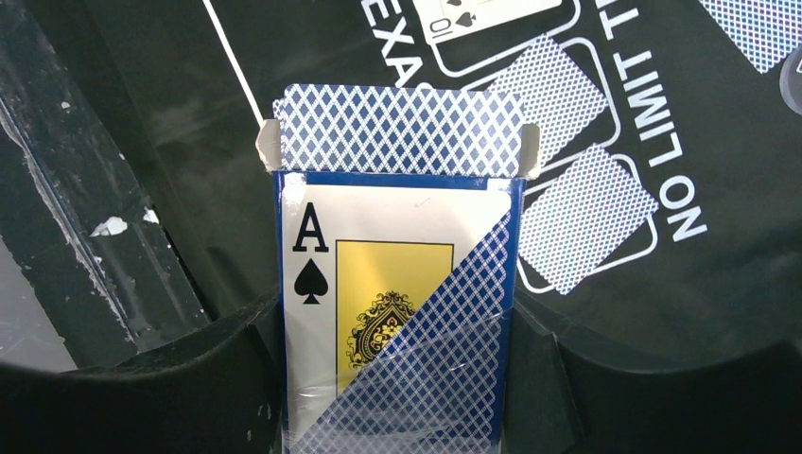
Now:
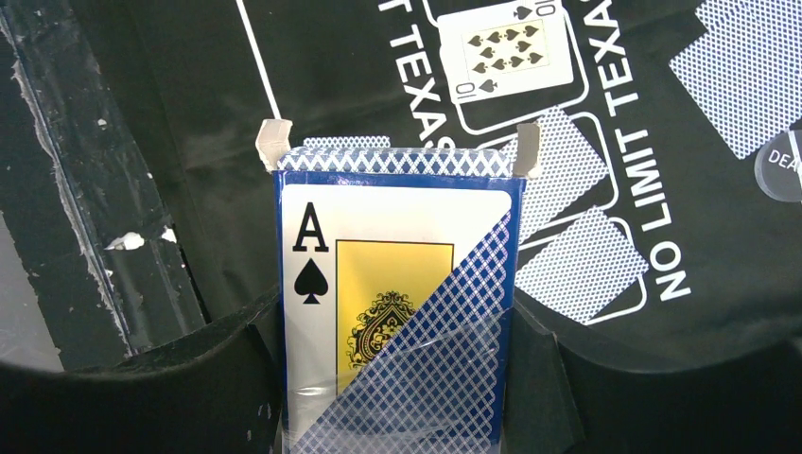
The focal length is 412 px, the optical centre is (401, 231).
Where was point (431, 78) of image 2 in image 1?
[402, 17]
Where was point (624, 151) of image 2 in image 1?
[625, 79]
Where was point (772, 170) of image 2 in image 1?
[800, 82]
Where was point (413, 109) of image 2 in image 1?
[386, 55]
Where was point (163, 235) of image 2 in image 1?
[144, 217]
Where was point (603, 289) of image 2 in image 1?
[609, 234]
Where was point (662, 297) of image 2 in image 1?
[675, 237]
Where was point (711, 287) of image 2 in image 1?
[730, 221]
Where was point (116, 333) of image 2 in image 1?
[114, 318]
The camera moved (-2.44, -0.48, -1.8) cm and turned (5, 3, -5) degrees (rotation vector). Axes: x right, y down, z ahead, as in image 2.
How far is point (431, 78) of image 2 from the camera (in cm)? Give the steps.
Match in image 1: (402, 17)
Lens distortion: small
Corrected for the turn = (402, 17) rotated by (-5, -3, 5) degrees = (397, 61)
Shift in x = 397 − 431 = -34 px
Pixels from centre = 397 − 401 = -4 px
Depth = (focal length × move right − pixels from centre × move ahead) ÷ shift = (412 × (-2.44) − (-4) × (-1.8)) ÷ (-34) = (-1005.28 − 7.2) ÷ (-34) = -1012.48 ÷ (-34) = 29.8 cm
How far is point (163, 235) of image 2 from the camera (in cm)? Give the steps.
Match in image 1: (144, 217)
Lens distortion: small
Corrected for the turn = (144, 217) rotated by (-5, -3, 5) degrees = (114, 229)
Shift in x = 114 − 163 = -49 px
Pixels from centre = 114 − 401 = -287 px
Depth = (focal length × move right − pixels from centre × move ahead) ÷ shift = (412 × (-2.44) − (-287) × (-1.8)) ÷ (-49) = (-1005.28 − 516.6) ÷ (-49) = -1521.88 ÷ (-49) = 31.1 cm
